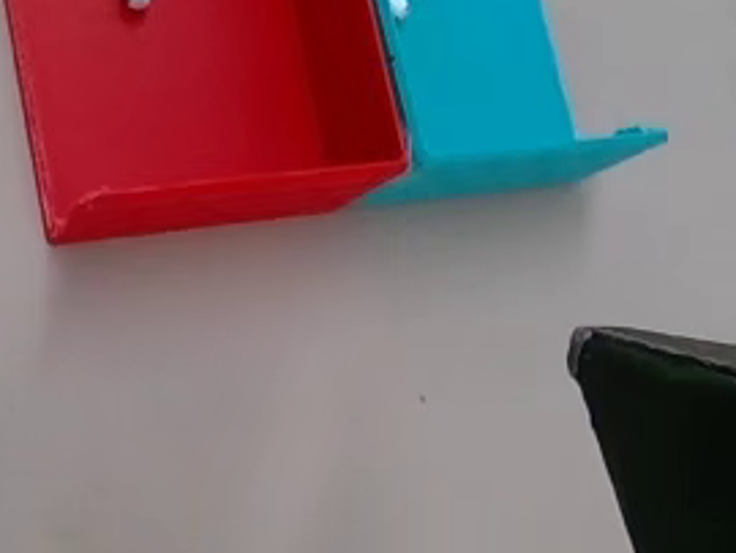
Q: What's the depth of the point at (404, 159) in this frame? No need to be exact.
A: That's 23 cm.
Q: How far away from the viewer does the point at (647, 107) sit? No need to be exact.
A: The camera is 31 cm from the point at (647, 107).
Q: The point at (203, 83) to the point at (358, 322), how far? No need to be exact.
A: Around 6 cm.
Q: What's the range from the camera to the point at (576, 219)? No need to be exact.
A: The camera is 28 cm from the point at (576, 219).
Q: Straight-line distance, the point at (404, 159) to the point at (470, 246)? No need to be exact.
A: I'd say 5 cm.
